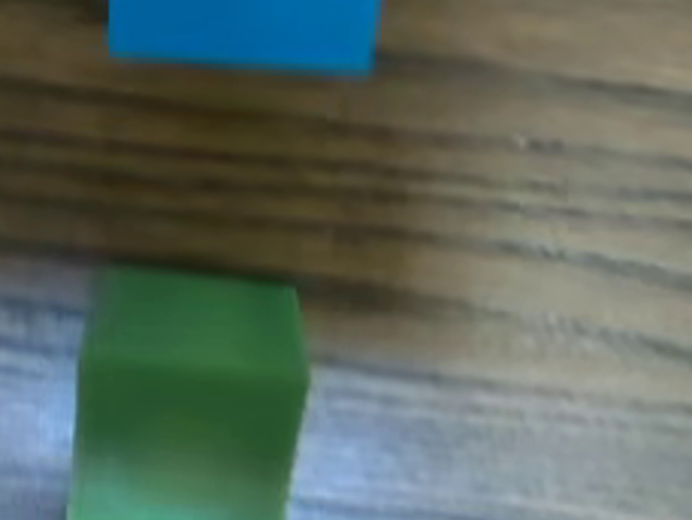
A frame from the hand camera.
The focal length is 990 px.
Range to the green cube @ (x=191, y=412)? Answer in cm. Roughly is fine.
11 cm
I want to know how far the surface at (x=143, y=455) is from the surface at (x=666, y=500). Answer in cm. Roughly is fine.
8 cm
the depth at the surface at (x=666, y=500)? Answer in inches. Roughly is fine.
6 in
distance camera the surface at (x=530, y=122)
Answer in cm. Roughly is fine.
13 cm
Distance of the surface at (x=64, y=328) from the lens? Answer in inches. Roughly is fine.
5 in
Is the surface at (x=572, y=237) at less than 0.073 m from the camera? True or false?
False
